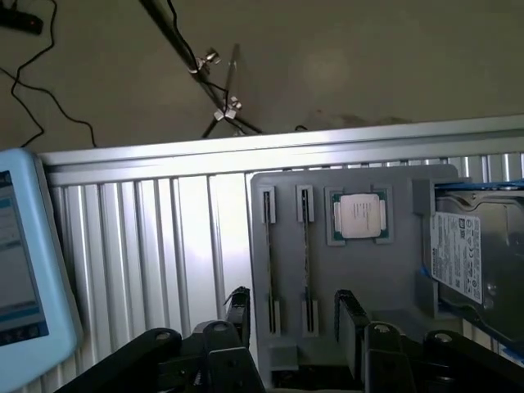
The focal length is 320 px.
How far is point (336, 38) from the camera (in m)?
1.162
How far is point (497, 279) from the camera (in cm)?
20.8
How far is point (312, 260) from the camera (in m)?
0.322
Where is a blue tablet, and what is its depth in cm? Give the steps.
Position in the image: (41, 331)
Edge pixels: (40, 163), (40, 374)
Size in pixels = 374 - 163 = 211 px
True size ≈ 20.4 cm
Depth = focal length * true size / size in pixels = 320 * 20.4 / 211 = 30.9 cm
